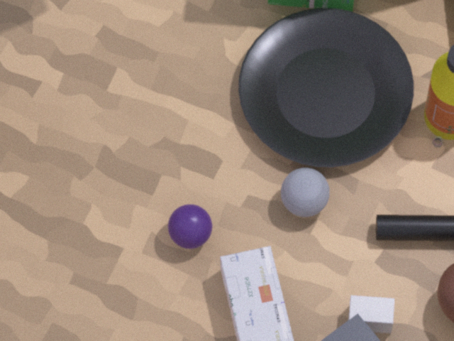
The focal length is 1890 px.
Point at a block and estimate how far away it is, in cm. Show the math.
Location: (374, 312)
Edge pixels: (349, 312), (393, 316)
Span in the image = √((393 - 349)² + (316 - 312)²) = 44 px
Physical span ≈ 4.1 cm
Depth = focal length · physical span / span in the image = 1890 · 4.1 / 44 = 176.1 cm
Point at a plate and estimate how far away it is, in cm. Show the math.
Location: (325, 87)
Edge pixels: (238, 87), (413, 87)
Span in the image = 413 - 238 = 175 px
Physical span ≈ 17.2 cm
Depth = focal length · physical span / span in the image = 1890 · 17.2 / 175 = 185.8 cm
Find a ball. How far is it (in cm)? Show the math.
Location: (305, 192)
Edge pixels: (281, 192), (329, 192)
Span in the image = 329 - 281 = 48 px
Physical span ≈ 4.6 cm
Depth = focal length · physical span / span in the image = 1890 · 4.6 / 48 = 181.1 cm
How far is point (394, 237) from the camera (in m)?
1.811
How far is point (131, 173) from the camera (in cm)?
185.9
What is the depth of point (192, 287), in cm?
181.3
